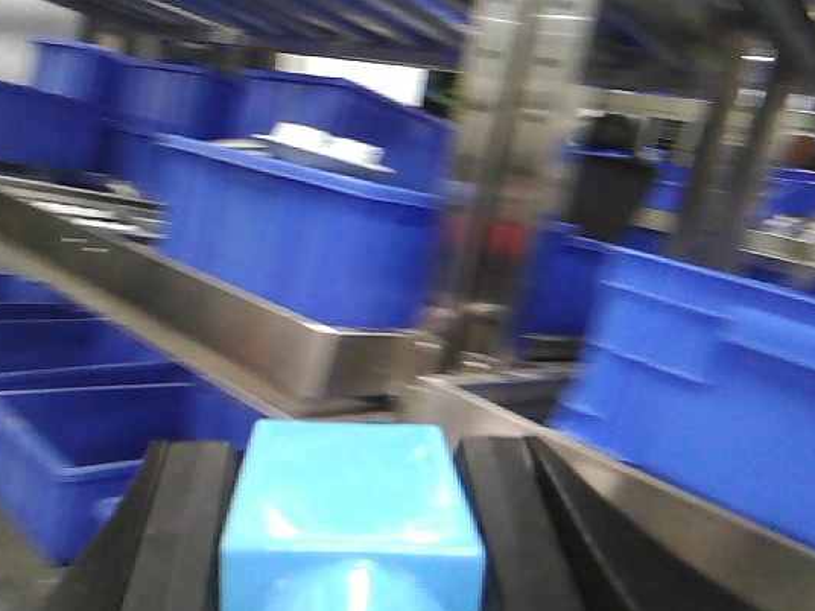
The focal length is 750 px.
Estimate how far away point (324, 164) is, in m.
0.95
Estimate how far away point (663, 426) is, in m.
0.56
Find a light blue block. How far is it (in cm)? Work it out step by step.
Position in the image: (353, 549)
Edges: (221, 550), (482, 550)
Size in pixels = 482 − 221 = 261 px
Physical size ≈ 3.1 cm
Depth = focal length × physical size / size in pixels = 750 × 3.1 / 261 = 8.9 cm
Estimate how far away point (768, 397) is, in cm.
50.7
